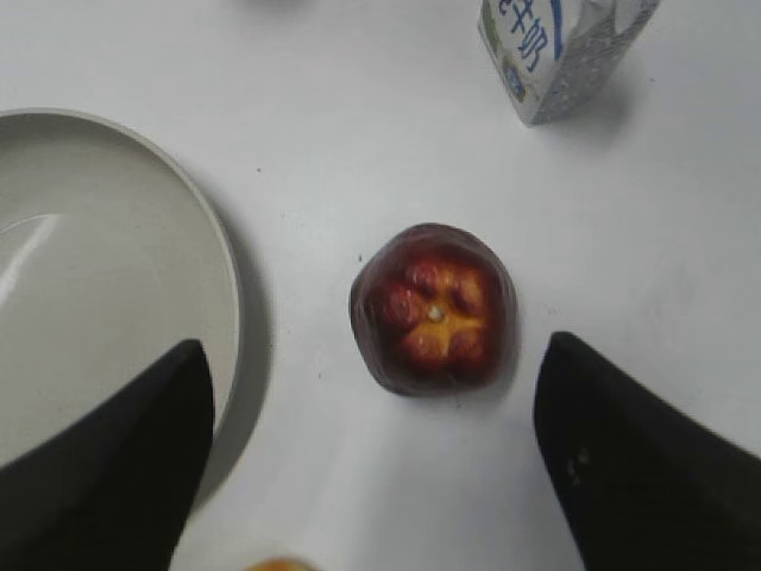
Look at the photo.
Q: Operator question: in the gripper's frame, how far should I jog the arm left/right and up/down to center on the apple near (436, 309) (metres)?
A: You'd move 0.021 m to the right and 0.021 m down.
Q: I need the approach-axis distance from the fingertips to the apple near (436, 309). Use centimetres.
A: 7.0 cm along the approach axis.
